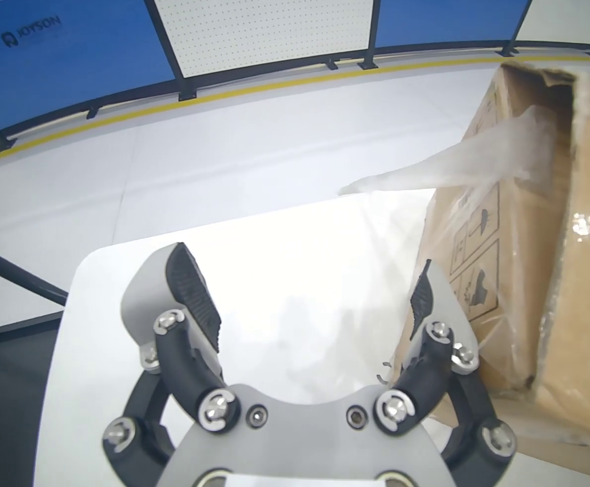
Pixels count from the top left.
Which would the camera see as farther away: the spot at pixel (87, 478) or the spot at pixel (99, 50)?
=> The spot at pixel (99, 50).
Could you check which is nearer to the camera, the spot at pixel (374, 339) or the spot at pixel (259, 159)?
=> The spot at pixel (374, 339).
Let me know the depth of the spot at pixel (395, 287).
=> 24.1 cm.
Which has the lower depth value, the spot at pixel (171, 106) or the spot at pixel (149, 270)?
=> The spot at pixel (149, 270).
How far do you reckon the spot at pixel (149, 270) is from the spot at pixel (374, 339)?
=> 19.7 cm.
